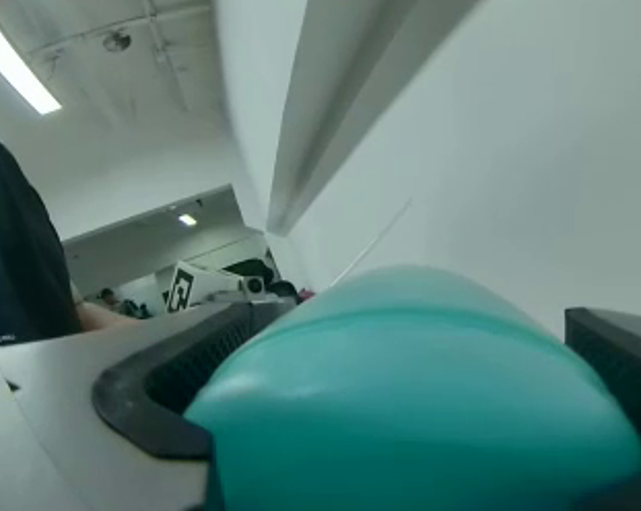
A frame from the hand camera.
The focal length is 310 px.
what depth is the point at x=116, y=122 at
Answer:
Approx. 10.1 feet.
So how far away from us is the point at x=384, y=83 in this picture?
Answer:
Approx. 1.8 feet.
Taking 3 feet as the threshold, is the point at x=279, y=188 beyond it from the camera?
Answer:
Yes.
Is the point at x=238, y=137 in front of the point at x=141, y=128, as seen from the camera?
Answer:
Yes.
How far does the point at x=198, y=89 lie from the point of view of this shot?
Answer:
Approx. 9.5 feet.
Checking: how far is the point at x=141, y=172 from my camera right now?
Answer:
Approx. 10.4 feet.
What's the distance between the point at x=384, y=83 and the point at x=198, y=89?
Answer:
Approx. 9.9 feet.
